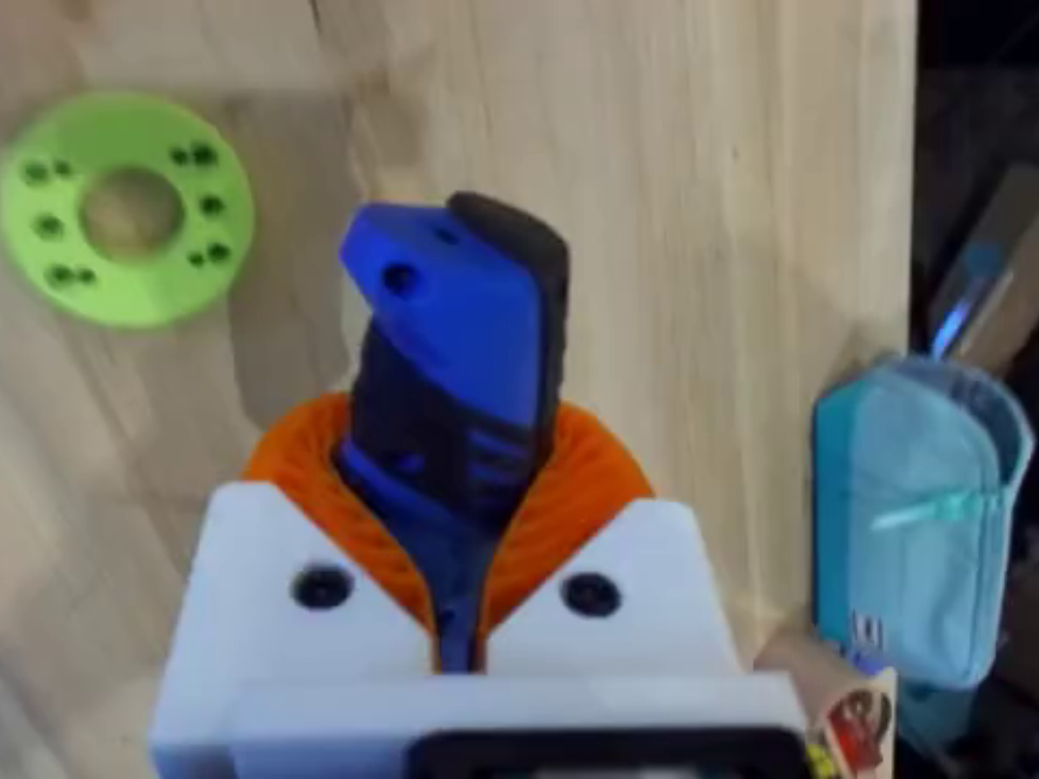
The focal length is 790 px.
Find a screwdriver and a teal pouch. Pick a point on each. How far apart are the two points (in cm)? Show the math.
Screwdriver: pixel (457, 401), depth ≈ 16.2 cm
Teal pouch: pixel (921, 520), depth ≈ 45.1 cm
Gap across the image ≈ 28.3 cm
Depth gap = 45.1 - 16.2 = 28.9 cm
Straight-line distance = sqrt(gap across the image^2 + depth gap^2) = sqrt(28.3^2 + 28.9^2) = 40.4 cm
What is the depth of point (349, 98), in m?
0.323
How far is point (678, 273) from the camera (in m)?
0.413
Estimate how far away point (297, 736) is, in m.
0.104
